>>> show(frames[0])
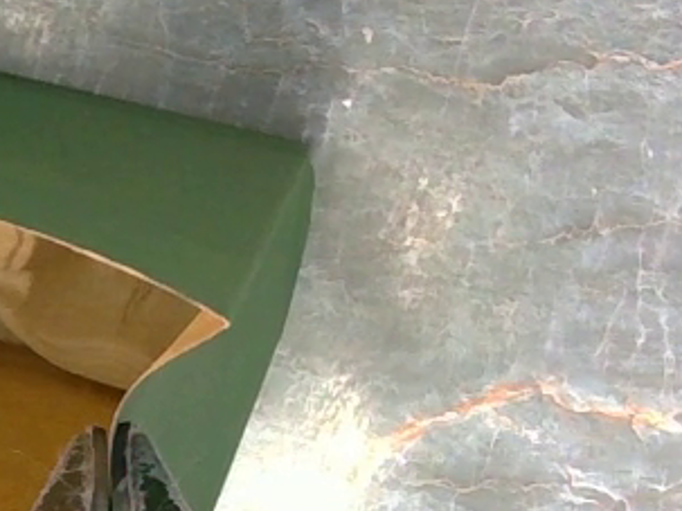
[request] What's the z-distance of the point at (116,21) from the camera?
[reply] 36.3 centimeters
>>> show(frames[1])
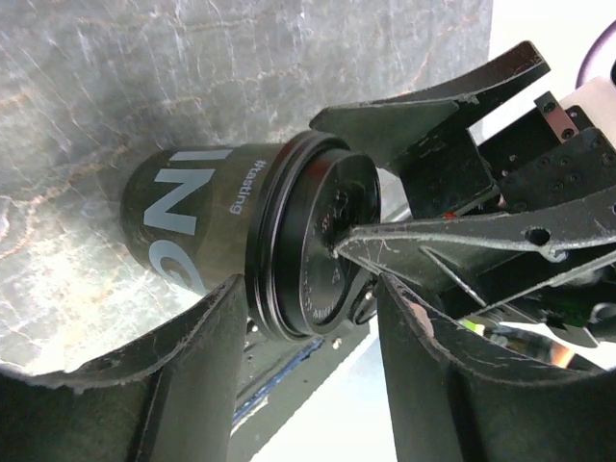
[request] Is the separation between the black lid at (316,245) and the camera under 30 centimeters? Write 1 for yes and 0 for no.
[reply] 1
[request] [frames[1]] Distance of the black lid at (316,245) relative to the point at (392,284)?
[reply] 3.6 centimeters
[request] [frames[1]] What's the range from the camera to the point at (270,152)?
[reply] 16.3 centimeters
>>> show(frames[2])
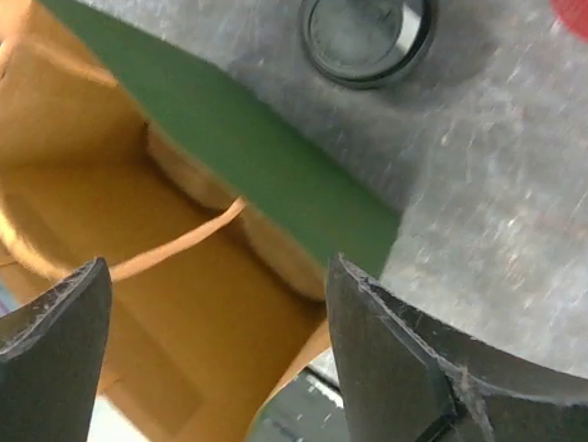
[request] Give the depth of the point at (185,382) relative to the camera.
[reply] 28.4 centimeters
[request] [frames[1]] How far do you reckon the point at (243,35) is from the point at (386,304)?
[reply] 18.9 centimeters
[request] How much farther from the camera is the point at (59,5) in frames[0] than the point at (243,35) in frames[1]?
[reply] 12.0 centimeters
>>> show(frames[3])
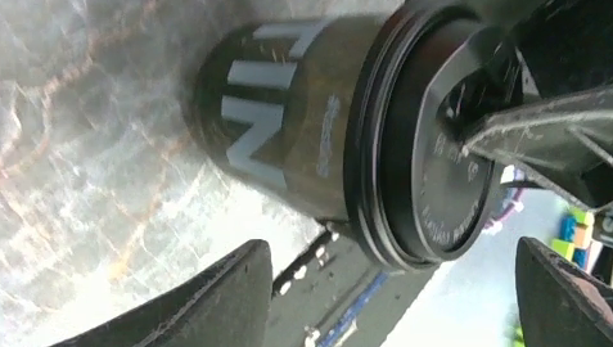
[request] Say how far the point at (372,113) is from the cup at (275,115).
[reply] 3.9 centimeters
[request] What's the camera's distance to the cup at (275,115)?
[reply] 17.6 centimeters
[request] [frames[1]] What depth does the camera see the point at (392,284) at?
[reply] 12.9 centimeters
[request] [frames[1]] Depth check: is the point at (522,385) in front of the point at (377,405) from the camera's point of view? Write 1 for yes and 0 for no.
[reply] 1
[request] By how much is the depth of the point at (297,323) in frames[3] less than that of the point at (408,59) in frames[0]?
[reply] 6.0 centimeters
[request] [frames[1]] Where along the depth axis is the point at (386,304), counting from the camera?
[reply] 12.7 centimeters
